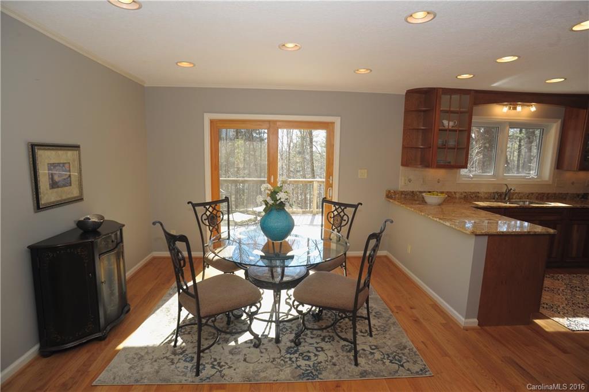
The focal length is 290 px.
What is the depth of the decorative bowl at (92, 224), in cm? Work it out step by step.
Endpoints: (75, 224), (105, 219)
Physical span ≈ 25.9 cm
Span in the image = √((105 - 75)² + (224 - 219)²) = 30 px
Depth = focal length · physical span / span in the image = 290 · 25.9 / 30 = 250.4 cm
